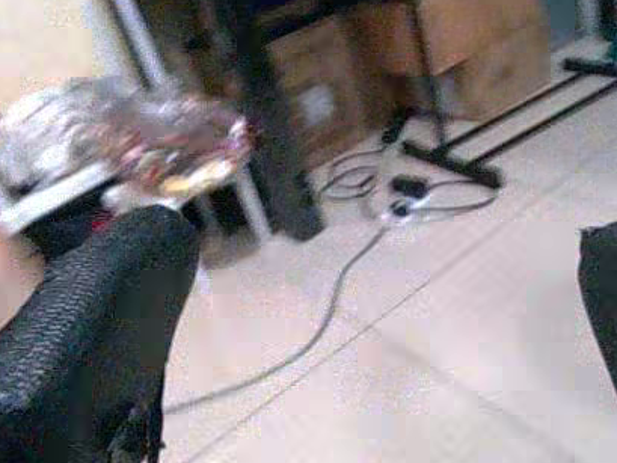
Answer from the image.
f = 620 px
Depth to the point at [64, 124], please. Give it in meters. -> 1.453 meters.
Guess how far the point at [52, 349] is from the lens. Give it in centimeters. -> 6.5 centimeters.
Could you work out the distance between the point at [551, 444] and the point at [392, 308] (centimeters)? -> 37.8 centimeters.
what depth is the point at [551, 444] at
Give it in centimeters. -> 82.9 centimeters.
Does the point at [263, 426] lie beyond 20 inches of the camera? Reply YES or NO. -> YES.
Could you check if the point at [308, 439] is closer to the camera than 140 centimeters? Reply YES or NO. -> YES.
